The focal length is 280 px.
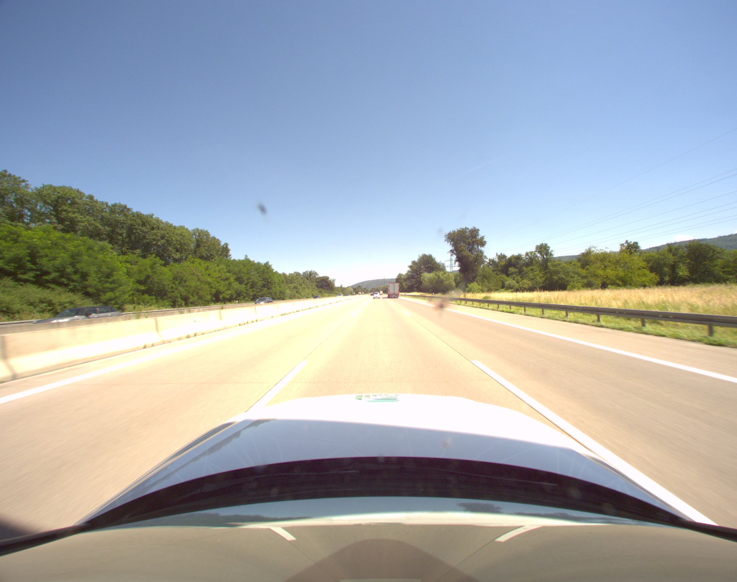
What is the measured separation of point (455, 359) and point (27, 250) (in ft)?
143

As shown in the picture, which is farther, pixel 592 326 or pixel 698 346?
pixel 592 326

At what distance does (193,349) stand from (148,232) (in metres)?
93.1

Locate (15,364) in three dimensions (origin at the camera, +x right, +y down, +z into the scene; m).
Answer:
(-6.82, 1.41, 5.26)

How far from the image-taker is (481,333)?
31.6 ft

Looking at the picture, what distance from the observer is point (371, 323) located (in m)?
13.2

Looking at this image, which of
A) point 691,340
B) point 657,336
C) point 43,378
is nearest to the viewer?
point 43,378

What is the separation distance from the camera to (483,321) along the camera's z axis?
44.4ft

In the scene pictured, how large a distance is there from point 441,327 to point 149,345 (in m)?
9.97

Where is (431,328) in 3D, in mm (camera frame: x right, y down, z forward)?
(2327, 1565, 11022)

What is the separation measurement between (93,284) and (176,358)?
33953 millimetres

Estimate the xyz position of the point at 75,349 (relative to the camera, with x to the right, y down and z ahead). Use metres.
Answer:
(-6.83, 1.37, 6.31)

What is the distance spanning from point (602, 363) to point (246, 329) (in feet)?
39.7

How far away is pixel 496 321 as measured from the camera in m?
13.4

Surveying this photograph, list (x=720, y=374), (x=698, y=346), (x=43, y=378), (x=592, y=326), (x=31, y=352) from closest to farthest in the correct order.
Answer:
1. (x=720, y=374)
2. (x=43, y=378)
3. (x=31, y=352)
4. (x=698, y=346)
5. (x=592, y=326)

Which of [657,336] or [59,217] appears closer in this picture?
[657,336]

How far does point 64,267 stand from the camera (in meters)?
29.5

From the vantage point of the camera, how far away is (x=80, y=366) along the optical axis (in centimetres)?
599

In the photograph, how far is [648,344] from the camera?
289 inches

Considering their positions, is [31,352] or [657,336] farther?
[657,336]

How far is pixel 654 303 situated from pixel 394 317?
13.3 meters

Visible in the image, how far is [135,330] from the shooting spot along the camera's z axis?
26.1ft

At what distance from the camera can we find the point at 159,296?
136ft
